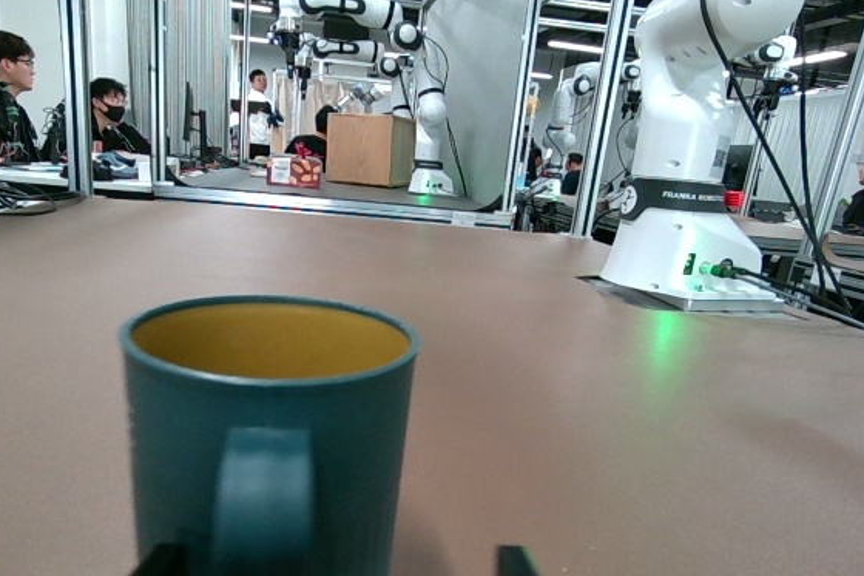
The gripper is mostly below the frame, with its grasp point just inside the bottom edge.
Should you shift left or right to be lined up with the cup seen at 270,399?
Left.
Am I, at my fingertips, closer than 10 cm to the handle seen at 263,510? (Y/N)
Y.
